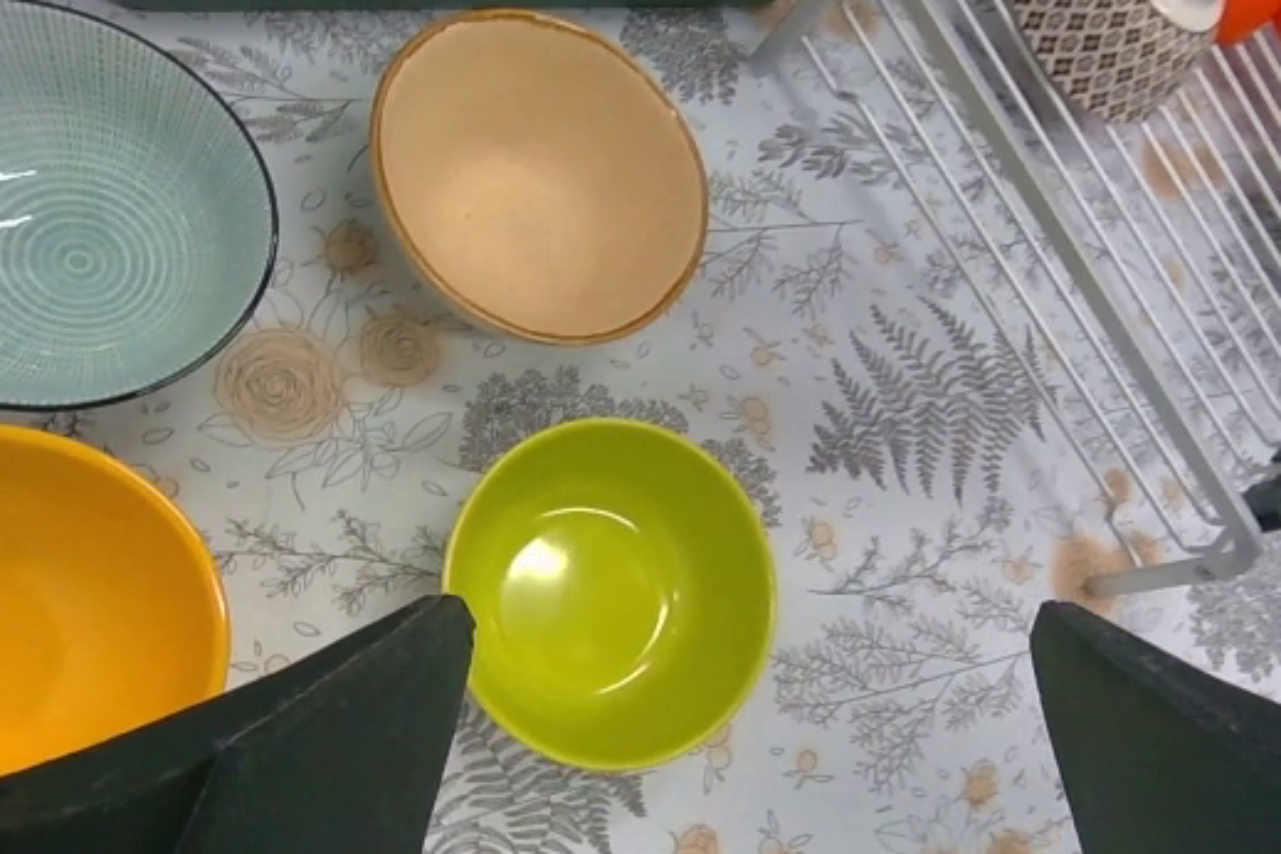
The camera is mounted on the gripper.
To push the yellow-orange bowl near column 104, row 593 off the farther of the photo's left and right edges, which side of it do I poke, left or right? left
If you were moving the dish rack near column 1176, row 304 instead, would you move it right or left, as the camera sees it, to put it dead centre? left
